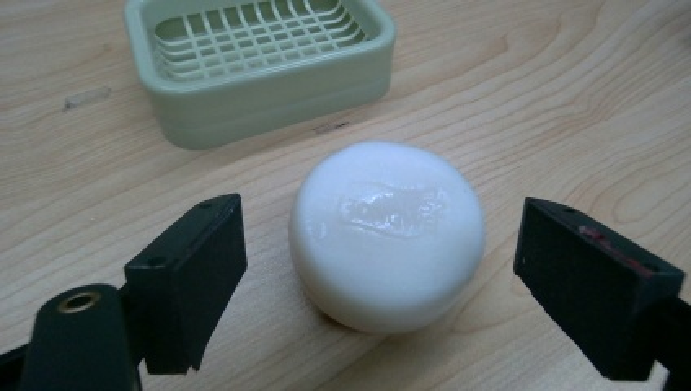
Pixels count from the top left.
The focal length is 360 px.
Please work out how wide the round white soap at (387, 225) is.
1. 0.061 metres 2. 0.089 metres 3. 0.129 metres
1

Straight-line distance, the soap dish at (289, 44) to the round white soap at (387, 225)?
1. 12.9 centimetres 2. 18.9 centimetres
1

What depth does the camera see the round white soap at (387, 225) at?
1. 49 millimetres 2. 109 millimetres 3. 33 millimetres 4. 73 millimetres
2

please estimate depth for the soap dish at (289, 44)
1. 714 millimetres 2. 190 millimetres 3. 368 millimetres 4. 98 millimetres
2

